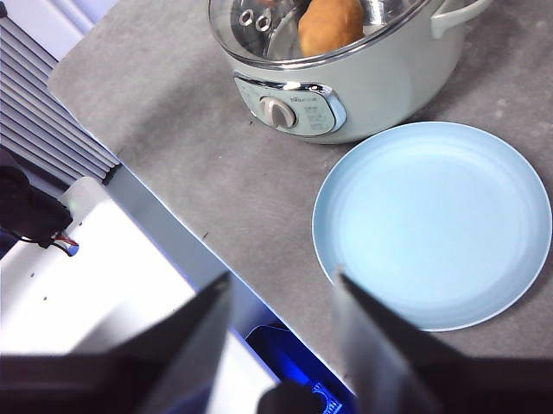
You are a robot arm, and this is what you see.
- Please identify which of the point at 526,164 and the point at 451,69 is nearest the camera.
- The nearer to the camera, of the point at 526,164 and the point at 451,69, is the point at 526,164.
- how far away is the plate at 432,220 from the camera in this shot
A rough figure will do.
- Along the camera's viewing axis, the plate at 432,220 is 36 cm out.
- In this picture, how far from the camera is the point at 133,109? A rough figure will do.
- The point at 133,109 appears at a camera distance of 61 cm.
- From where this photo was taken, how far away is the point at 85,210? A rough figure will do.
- The scene depth at the point at 85,210 is 55 cm.
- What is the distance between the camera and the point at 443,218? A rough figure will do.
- The z-distance from the camera to the point at 443,218 is 36 cm.
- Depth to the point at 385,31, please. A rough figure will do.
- The range from the camera to the point at 385,31 is 31 cm.
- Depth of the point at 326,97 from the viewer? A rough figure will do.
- In this image, the depth of the point at 326,97 is roughly 34 cm.
